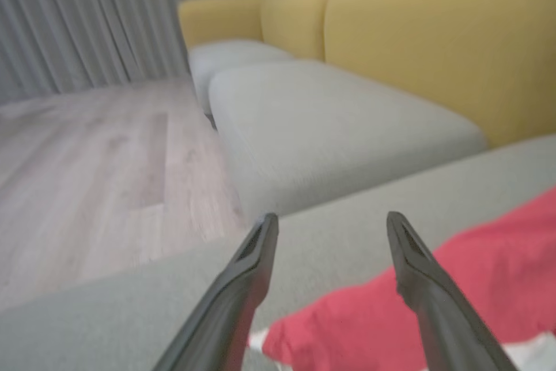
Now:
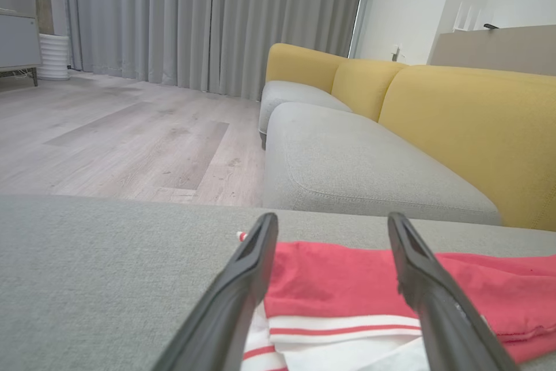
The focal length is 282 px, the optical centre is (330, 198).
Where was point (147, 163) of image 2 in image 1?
[99, 191]
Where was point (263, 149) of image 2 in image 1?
[215, 132]
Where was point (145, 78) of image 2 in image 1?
[55, 90]
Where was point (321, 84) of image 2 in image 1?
[249, 33]
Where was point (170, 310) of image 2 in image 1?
out of view
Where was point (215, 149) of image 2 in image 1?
[165, 148]
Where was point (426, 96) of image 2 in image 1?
[369, 18]
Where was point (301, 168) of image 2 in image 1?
[268, 156]
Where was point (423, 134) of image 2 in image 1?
[378, 62]
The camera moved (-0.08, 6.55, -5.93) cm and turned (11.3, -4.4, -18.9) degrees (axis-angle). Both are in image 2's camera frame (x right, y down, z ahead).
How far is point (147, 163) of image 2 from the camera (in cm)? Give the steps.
Match in image 1: (99, 191)
Lens distortion: too large to triangulate
Estimated depth ≈ 123.6 cm
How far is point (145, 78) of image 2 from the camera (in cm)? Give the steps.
Match in image 1: (55, 90)
Lens distortion: too large to triangulate
Estimated depth ≈ 297.7 cm
